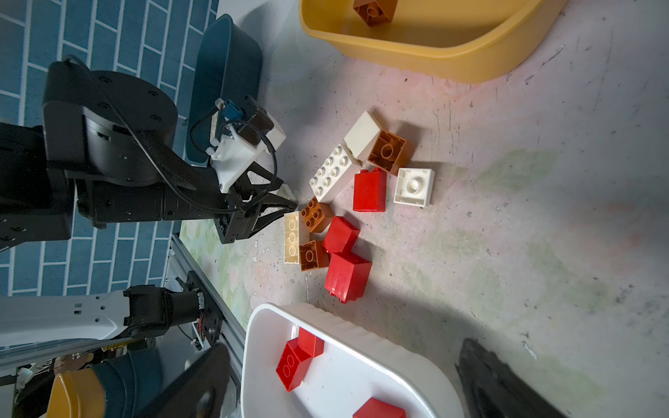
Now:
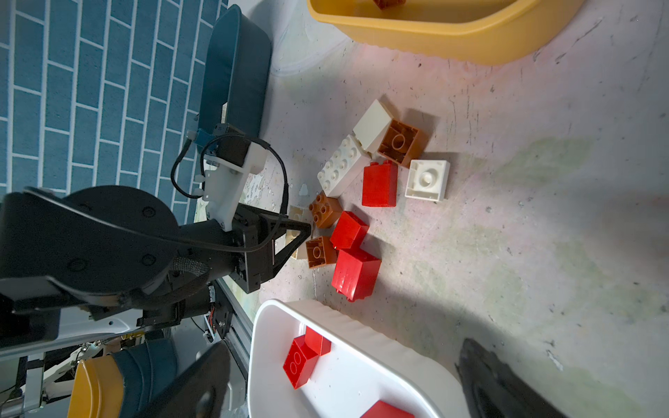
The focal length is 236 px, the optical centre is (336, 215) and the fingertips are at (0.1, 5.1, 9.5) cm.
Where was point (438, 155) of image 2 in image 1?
[424, 164]
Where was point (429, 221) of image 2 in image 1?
[416, 225]
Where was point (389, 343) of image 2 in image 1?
[380, 342]
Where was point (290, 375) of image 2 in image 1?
[283, 378]
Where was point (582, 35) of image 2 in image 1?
[547, 60]
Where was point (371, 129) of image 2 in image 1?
[361, 138]
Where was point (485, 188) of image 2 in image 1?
[466, 195]
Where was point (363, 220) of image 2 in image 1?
[354, 224]
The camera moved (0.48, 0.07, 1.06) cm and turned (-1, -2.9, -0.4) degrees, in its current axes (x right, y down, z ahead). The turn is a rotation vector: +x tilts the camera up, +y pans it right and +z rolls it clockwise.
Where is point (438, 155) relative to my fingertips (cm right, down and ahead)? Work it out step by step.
Match in image 1: (424, 164)
Lens distortion: small
Corrected for the turn = (424, 164) rotated by (1, 2.9, 0.4) degrees = (439, 159)
Disparity in y = 159 - 155 = 4 px, too small to triangulate
Depth ≈ 21.1 cm
Right of the camera ≈ 9.1 cm
Down from the camera ≈ -5.0 cm
Offset = (right, down, depth) - fingertips = (9.1, -5.0, 21.1) - (0.1, 5.1, 9.5) = (9.0, -10.1, 11.6) cm
Would the fingertips close on that exact spot? no
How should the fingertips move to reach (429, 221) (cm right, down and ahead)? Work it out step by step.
Match in image 1: (416, 225)
Lens distortion: small
Corrected for the turn = (416, 225) rotated by (1, 2.9, 0.4) degrees = (429, 222)
Disparity in y = 222 - 221 = 1 px, too small to triangulate
Depth ≈ 21.3 cm
Right of the camera = (x - centre x) * depth / focal length = (429 - 336) * 21.3 / 236 = 8.4 cm
Down from the camera = (y - centre y) * depth / focal length = (221 - 215) * 21.3 / 236 = 0.5 cm
Offset = (right, down, depth) - fingertips = (8.4, 0.5, 21.3) - (0.1, 5.1, 9.5) = (8.3, -4.6, 11.8) cm
Would the fingertips close on that exact spot? no
